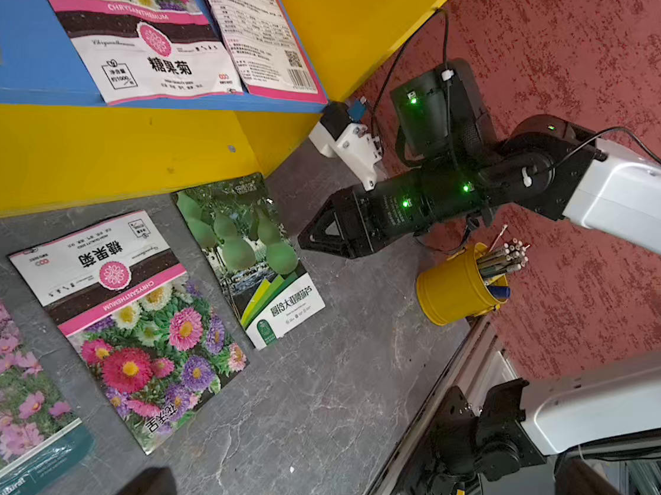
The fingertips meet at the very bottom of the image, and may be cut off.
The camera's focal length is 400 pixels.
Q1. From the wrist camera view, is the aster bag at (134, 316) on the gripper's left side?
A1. Yes

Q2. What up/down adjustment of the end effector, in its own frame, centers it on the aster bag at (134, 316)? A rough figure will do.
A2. Move the gripper 4 in down.

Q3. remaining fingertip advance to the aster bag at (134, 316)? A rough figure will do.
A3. Roughly 9 in ahead of the tips.

